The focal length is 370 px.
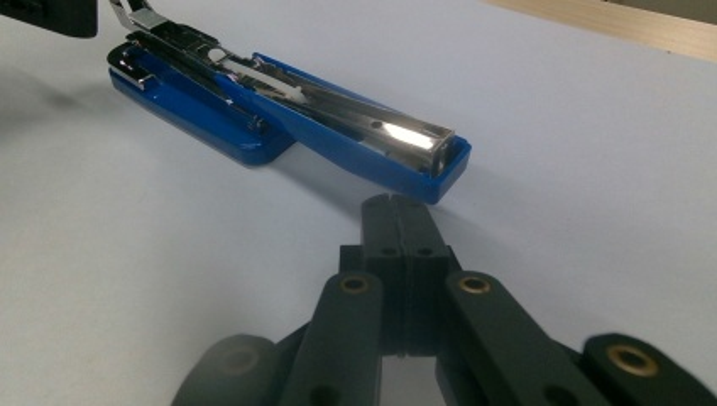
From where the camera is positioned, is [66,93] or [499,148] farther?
[66,93]

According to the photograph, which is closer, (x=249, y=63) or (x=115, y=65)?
(x=249, y=63)

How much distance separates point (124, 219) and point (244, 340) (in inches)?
5.02

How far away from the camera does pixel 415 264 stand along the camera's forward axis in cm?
7.5

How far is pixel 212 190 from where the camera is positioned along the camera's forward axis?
0.535ft

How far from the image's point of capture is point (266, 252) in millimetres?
142

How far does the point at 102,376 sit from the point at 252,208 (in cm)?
7.5

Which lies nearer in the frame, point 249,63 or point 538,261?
point 538,261

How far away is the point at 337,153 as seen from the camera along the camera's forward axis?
0.455 feet

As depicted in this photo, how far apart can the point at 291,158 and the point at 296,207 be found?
30 mm

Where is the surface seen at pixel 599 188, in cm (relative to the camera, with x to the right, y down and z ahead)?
(10.2, -0.6, 15.4)

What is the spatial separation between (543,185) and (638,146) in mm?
54

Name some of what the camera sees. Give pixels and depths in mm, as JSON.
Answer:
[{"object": "stapler", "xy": [279, 102], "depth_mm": 151}]

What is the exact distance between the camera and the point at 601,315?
0.120m

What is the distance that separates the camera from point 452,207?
15.1 centimetres

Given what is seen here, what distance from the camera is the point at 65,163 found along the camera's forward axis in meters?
0.178

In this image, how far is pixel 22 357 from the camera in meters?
0.121

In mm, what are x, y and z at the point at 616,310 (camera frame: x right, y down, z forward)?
(86, 36, 121)
